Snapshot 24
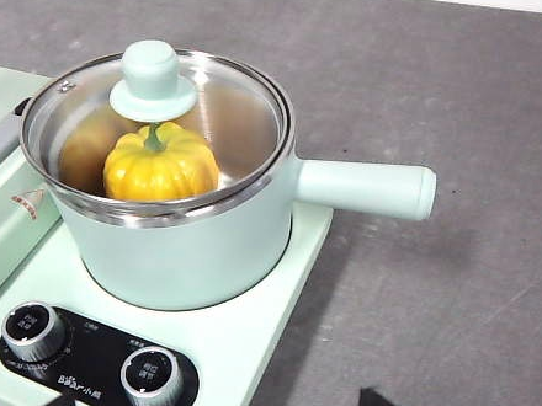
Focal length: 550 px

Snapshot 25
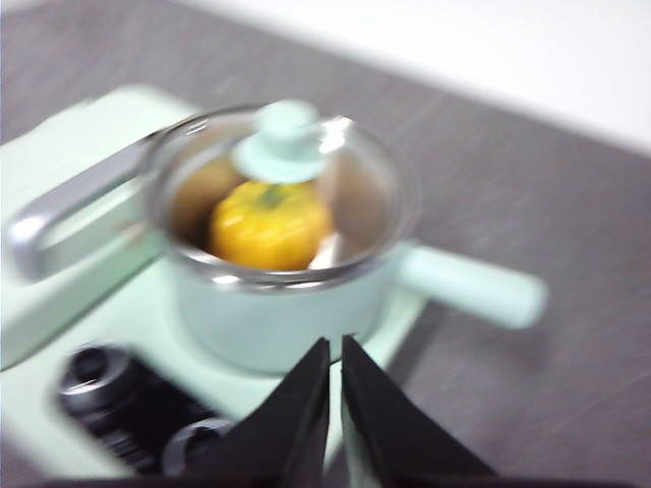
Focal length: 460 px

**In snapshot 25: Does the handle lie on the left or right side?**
right

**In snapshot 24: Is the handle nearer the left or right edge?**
right

